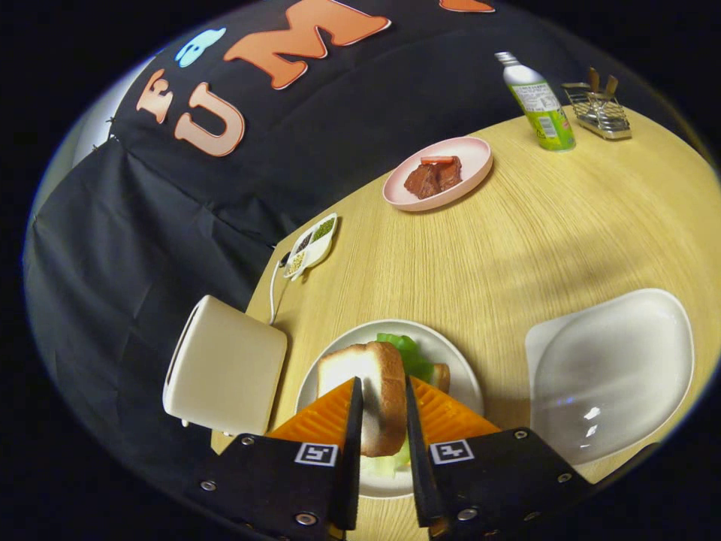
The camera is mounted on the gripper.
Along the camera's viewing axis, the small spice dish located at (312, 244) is 54.8 cm out.
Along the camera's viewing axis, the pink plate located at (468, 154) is 35.3 cm out.
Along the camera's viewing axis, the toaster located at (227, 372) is 27.6 cm out.
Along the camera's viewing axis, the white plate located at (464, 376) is 15.4 cm out.
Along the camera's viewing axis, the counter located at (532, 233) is 20.5 cm out.
